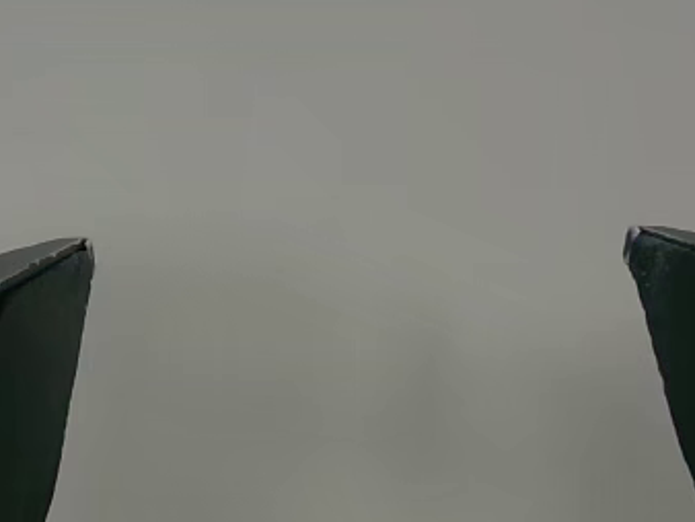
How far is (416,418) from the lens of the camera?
19.0cm

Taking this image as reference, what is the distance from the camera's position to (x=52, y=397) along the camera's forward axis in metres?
0.086

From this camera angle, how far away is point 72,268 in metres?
0.093

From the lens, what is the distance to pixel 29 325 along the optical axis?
0.079m
